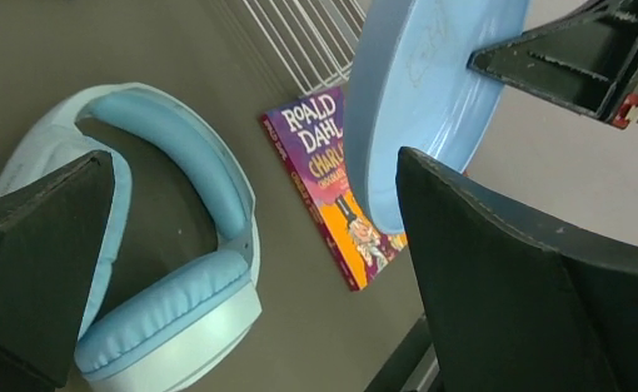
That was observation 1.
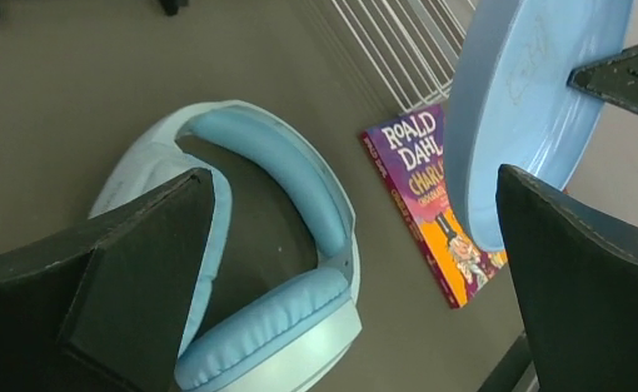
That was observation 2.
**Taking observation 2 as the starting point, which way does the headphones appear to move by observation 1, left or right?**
left

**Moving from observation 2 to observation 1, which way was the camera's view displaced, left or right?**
right

